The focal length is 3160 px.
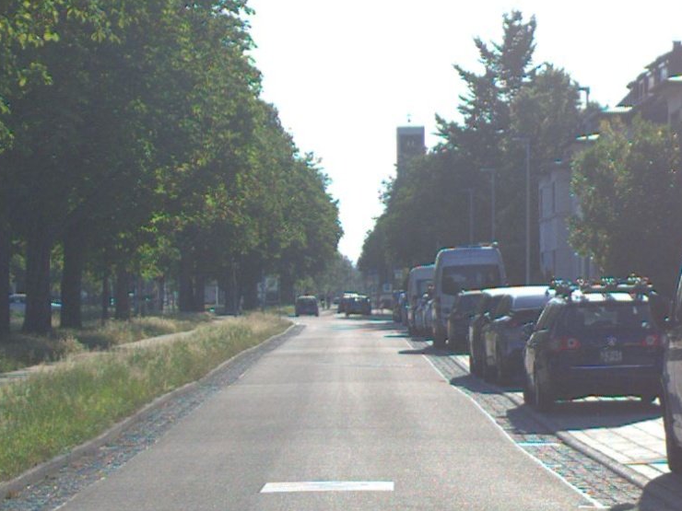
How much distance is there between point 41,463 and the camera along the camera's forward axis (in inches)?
1014

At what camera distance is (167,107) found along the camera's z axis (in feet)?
226

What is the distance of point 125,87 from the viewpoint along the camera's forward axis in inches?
2740

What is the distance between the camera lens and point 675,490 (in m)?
23.5
